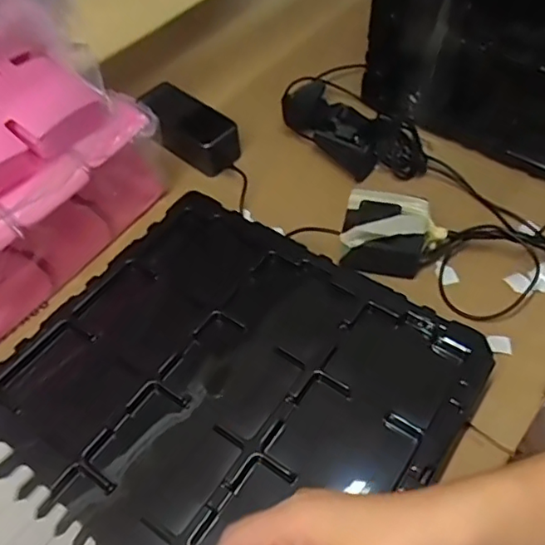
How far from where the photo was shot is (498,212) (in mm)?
590

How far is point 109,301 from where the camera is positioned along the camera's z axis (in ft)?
1.676

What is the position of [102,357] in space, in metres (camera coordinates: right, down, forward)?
(-0.145, 0.073, 0.483)

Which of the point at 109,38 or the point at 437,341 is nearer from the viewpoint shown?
the point at 437,341

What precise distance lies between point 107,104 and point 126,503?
346 mm

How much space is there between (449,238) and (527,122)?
20.1 centimetres

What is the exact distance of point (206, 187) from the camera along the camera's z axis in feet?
2.139

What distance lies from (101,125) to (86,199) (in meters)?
0.087

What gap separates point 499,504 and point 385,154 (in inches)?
15.74

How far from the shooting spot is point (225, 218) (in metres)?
0.561

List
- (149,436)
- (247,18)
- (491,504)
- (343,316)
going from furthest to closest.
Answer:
(247,18) > (343,316) > (149,436) > (491,504)

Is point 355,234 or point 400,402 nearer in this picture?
point 400,402

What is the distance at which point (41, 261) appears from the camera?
0.557 meters

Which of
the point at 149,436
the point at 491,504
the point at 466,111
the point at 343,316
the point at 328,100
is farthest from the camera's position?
the point at 328,100

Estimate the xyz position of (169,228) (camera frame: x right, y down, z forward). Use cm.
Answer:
(-10.1, -4.3, 55.6)

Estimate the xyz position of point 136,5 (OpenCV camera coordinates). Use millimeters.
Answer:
(-219, -431, 911)

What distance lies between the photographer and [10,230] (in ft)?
1.560

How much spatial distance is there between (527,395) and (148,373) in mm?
322

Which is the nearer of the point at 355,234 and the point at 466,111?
the point at 355,234

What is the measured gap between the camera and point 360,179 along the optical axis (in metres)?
0.643

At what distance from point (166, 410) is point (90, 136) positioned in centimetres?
25.6

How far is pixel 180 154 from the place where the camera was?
65.4 cm

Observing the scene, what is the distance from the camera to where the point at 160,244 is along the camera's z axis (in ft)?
1.783
